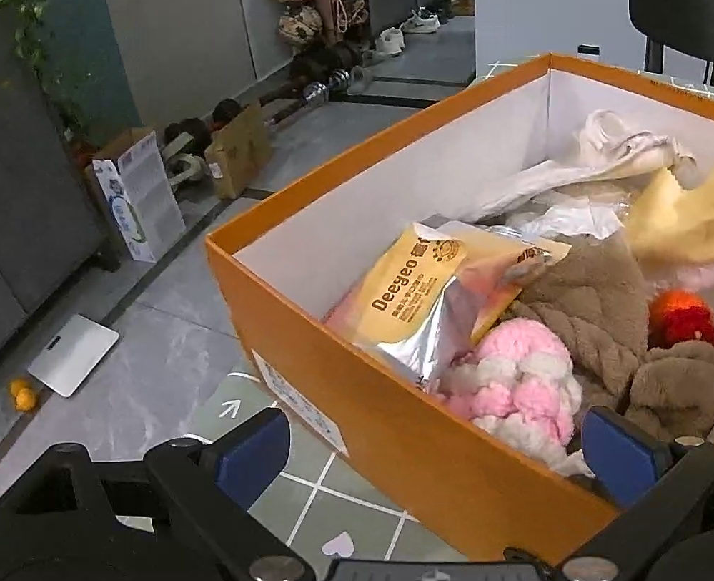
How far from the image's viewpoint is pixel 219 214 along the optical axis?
1.885 meters

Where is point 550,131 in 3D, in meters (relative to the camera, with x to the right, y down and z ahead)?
(0.159, -0.134, 0.412)

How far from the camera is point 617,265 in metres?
0.272

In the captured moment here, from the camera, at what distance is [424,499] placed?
24.3 cm

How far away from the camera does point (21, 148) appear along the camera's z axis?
1.285m

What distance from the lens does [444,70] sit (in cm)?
258.4

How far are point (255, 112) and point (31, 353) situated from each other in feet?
3.932

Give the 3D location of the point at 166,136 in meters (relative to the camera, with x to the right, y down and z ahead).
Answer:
(-0.805, -0.625, 2.058)

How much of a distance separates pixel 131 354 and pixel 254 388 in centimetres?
126.2

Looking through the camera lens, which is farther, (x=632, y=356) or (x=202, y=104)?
(x=202, y=104)

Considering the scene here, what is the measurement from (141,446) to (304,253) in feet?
3.801

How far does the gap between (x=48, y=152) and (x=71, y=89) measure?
293mm

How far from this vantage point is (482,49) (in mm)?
1952

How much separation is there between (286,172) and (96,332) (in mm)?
922

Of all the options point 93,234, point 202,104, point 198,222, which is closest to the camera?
point 93,234

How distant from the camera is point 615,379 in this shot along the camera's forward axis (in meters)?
0.246

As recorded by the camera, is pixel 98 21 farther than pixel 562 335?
Yes

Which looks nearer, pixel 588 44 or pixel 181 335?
pixel 181 335

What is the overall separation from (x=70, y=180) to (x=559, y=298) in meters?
1.610

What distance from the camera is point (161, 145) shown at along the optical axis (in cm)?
209.2

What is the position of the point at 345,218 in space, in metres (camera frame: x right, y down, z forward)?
(-0.007, -0.041, 0.306)

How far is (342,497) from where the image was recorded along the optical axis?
295mm

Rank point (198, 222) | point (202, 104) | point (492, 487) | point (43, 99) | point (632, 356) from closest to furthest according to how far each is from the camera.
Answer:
point (492, 487) < point (632, 356) < point (43, 99) < point (198, 222) < point (202, 104)
